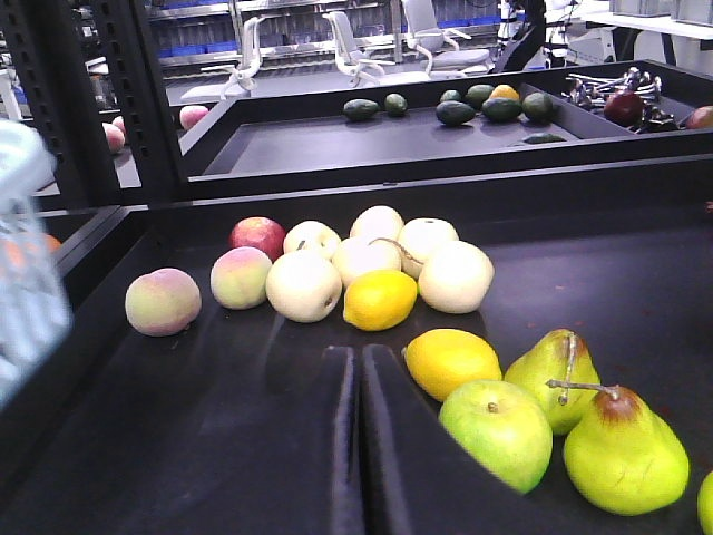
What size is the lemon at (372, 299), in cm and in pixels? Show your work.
True size: about 7.8 cm
Edges: (344, 299), (414, 299)
Apparent size = 414 - 344 = 70 px
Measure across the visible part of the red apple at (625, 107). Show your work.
True size: about 7.8 cm
Edges: (606, 101), (642, 113)
Apparent size = sqrt((642 - 606)^2 + (113 - 101)^2) = 38 px
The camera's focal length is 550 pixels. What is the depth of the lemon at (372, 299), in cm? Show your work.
Depth = focal length * true size / apparent size = 550 * 7.8 / 70 = 61.3 cm
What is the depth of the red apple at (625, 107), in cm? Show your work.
Depth = focal length * true size / apparent size = 550 * 7.8 / 38 = 112.9 cm
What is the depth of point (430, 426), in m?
0.09
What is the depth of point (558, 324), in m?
0.59
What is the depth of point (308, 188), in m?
0.94
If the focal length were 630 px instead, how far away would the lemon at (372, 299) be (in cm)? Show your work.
Depth = focal length * true size / apparent size = 630 * 7.8 / 70 = 70.2 cm
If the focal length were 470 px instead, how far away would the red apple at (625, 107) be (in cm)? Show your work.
Depth = focal length * true size / apparent size = 470 * 7.8 / 38 = 96.5 cm
